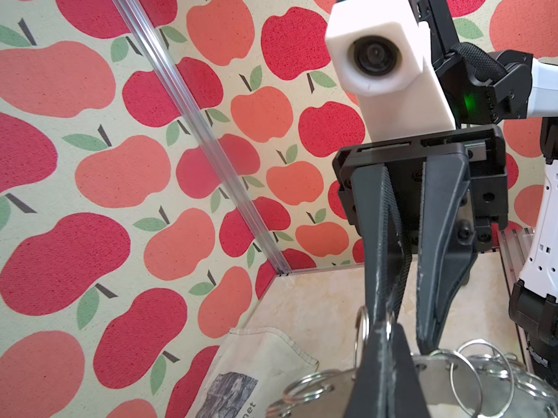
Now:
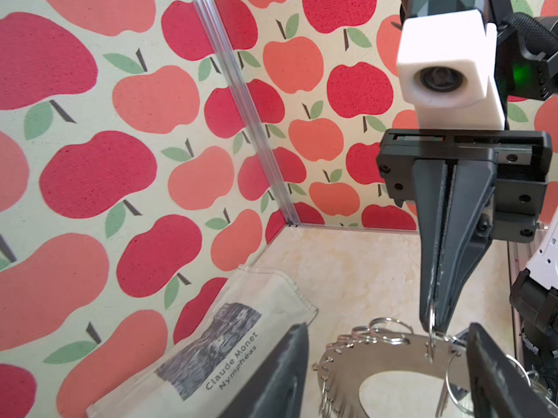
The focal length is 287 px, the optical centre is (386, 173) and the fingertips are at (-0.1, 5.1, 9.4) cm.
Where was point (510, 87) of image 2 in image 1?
[463, 114]
